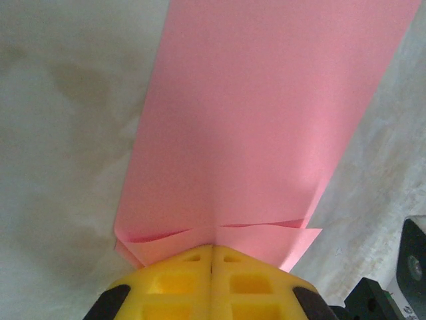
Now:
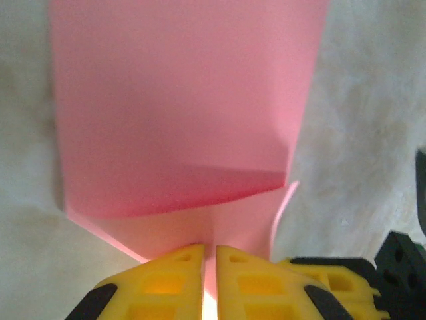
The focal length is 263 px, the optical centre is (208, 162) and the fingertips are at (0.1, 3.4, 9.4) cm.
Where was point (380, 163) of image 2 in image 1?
[379, 200]
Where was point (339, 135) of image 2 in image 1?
[359, 171]
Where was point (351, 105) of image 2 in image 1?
[375, 145]
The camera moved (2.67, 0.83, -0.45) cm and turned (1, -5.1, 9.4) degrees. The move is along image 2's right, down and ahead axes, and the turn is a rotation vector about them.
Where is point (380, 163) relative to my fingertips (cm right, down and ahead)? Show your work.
In image 1: (379, 200)
Lens distortion: small
Without the rotation = (379, 200) rotated by (-1, 5.1, -9.4) degrees = (419, 175)
Shift in x = 419 − 380 = 39 px
Pixels from centre = 419 − 208 = 211 px
Depth = (focal length × move right − pixels from centre × move ahead) ÷ shift = (263 × 2.67 − 211 × (-0.45)) ÷ 39 = (702.21 − (-94.95)) ÷ 39 = 797.16 ÷ 39 = 20.4 cm
Right of the camera ≈ 13.5 cm
Down from the camera ≈ 0.1 cm
Offset = (right, down, depth) − fingertips = (13.5, 0.1, 20.4) − (0.1, 3.4, 9.4) = (13.4, -3.3, 11.0) cm
Between the fingers? no
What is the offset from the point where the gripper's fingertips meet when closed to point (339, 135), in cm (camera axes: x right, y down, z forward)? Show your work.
In image 1: (359, 171)
Lens distortion: small
Without the rotation = (359, 171) rotated by (-1, 5.1, -9.4) degrees = (392, 148)
Shift in x = 392 − 339 = 53 px
Pixels from centre = 392 − 208 = 184 px
Depth = (focal length × move right − pixels from centre × move ahead) ÷ shift = (263 × 2.67 − 184 × (-0.45)) ÷ 53 = (702.21 − (-82.8)) ÷ 53 = 785.01 ÷ 53 = 14.8 cm
Right of the camera = (x − centre x) × depth ÷ focal length = (339 − 208) × 14.8 ÷ 263 = 7.4 cm
Down from the camera = (y − centre y) × depth ÷ focal length = (135 − 162) × 14.8 ÷ 263 = -1.5 cm
Offset = (right, down, depth) − fingertips = (7.4, -1.5, 14.8) − (0.1, 3.4, 9.4) = (7.3, -4.9, 5.4) cm
Between the fingers? no
